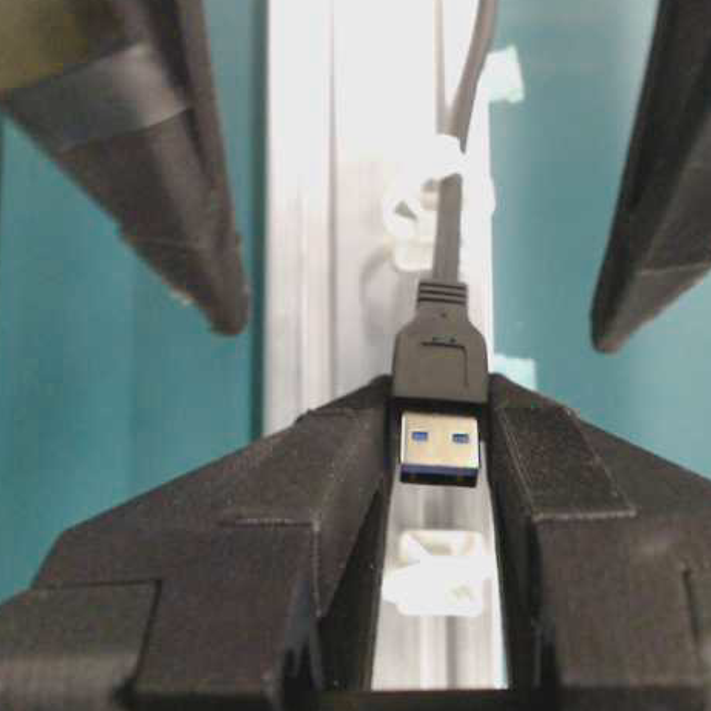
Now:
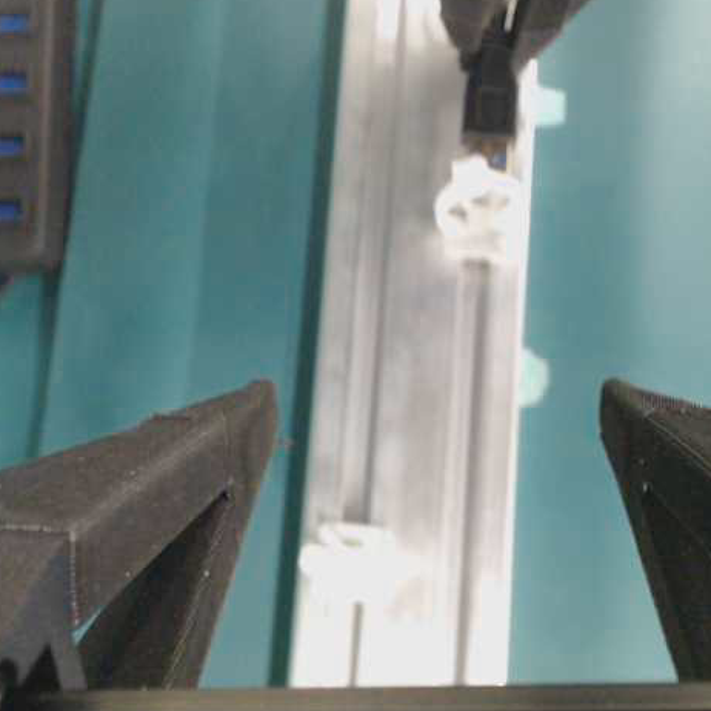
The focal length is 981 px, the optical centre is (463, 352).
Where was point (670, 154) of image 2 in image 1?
[657, 414]
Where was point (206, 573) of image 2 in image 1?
on the gripper
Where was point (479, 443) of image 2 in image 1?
out of view
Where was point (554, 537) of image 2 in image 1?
out of view
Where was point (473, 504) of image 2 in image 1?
out of view
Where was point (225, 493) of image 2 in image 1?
on the gripper
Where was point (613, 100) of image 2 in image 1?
[585, 355]
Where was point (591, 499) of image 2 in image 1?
out of view
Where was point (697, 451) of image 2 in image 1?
on the gripper
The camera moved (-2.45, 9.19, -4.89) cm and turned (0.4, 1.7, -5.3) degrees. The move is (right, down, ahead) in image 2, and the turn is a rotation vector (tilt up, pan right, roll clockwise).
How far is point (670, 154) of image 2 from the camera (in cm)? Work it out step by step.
Match in image 1: (657, 414)
Lens distortion: small
Corrected for the turn = (657, 414) rotated by (-0.4, -1.7, 5.3) degrees = (620, 437)
Shift in y = 437 − 154 = 283 px
Pixels from centre = 437 − 352 = 85 px
Depth = (focal length × move down − pixels from centre × move ahead) / shift = (981 × 9.19 − 85 × (-4.89)) / 283 = (9015.39 − (-415.65)) / 283 = 9431.04 / 283 = 33.3 cm
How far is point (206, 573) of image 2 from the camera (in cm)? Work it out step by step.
Match in image 1: it moves with the camera, so can't triangulate
Estimated depth ≈ 12.9 cm
